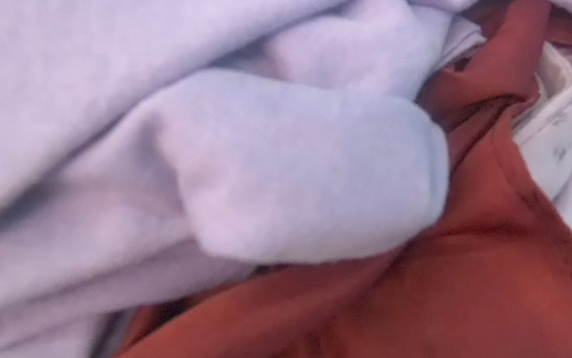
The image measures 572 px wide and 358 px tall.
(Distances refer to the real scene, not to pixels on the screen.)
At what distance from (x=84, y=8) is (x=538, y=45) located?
106 mm

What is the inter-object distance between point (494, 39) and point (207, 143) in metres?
0.08

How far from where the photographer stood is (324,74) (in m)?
0.08

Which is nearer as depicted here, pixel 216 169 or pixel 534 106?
pixel 216 169

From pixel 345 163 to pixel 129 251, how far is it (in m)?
0.04

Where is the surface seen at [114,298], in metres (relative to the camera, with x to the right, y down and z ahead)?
(-0.027, 0.018, 0.088)

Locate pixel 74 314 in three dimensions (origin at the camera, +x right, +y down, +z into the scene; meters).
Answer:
(-0.033, 0.021, 0.090)

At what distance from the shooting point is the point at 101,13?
73 millimetres

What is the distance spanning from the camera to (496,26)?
11.8cm

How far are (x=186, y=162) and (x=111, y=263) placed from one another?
0.071 feet

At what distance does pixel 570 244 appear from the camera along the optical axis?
0.09 meters

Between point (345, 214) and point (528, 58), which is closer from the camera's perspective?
point (345, 214)

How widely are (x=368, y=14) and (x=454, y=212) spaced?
0.04 metres

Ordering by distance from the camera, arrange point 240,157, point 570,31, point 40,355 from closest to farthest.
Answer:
1. point 240,157
2. point 40,355
3. point 570,31

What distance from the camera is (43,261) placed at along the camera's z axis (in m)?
0.08

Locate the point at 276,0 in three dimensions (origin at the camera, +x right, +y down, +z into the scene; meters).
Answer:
(-0.001, -0.027, 0.077)

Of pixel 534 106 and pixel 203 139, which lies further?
pixel 534 106

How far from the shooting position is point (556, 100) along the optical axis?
0.10 m

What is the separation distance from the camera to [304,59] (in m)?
0.08

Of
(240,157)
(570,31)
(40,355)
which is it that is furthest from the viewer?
(570,31)

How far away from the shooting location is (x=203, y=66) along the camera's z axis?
0.07m

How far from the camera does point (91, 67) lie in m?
0.07
